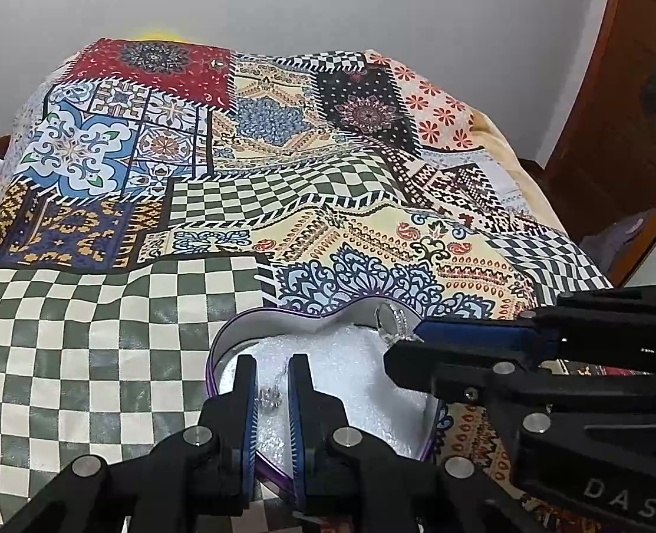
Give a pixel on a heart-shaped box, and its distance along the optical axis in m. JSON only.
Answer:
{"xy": [228, 337], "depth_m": 0.144}

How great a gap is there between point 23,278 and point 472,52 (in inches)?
68.89

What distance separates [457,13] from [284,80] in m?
1.171

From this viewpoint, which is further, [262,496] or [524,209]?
[524,209]

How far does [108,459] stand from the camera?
11.8cm

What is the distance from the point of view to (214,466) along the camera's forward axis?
0.225 feet

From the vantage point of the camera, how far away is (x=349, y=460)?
73 millimetres

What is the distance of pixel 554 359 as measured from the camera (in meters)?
0.114

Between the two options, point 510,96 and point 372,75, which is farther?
point 510,96

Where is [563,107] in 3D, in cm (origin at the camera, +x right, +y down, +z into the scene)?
(142.1, -92.0, 164.6)

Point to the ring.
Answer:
[394,320]

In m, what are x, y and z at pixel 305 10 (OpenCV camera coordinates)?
(-0.044, -0.907, 1.052)

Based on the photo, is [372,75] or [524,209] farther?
[372,75]

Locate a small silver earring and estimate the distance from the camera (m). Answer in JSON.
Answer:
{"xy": [269, 397], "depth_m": 0.138}

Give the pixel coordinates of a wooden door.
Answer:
(652, 72)

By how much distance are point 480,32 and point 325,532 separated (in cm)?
176.5

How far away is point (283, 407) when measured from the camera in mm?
136

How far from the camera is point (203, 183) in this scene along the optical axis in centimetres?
32.4

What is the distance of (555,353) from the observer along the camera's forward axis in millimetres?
112

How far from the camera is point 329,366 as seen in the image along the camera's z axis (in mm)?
157

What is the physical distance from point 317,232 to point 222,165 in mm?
184
